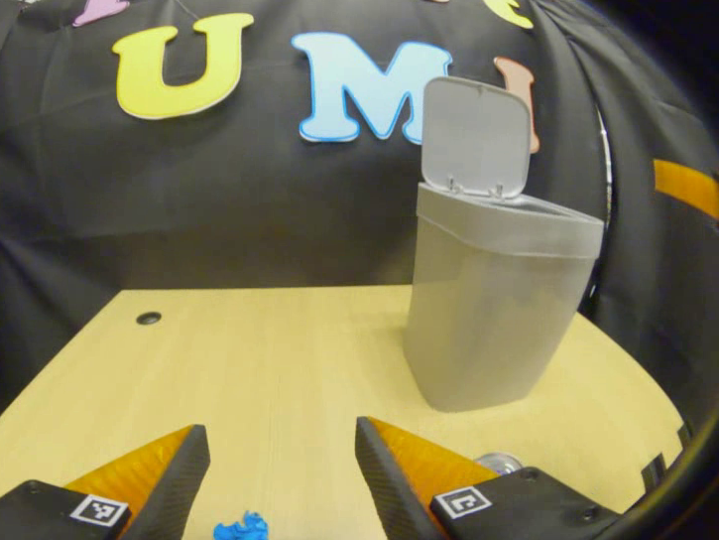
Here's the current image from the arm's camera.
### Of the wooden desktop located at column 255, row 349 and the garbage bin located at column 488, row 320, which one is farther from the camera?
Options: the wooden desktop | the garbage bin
the wooden desktop

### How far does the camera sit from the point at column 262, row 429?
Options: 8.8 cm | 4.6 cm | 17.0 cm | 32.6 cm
32.6 cm

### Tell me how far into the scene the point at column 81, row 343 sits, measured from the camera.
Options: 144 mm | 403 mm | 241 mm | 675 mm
403 mm

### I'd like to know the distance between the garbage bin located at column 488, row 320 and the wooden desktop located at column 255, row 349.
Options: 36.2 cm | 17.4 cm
36.2 cm

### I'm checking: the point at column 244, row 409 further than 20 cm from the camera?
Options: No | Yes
Yes

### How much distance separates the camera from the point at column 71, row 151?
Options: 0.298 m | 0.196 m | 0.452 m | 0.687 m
0.452 m

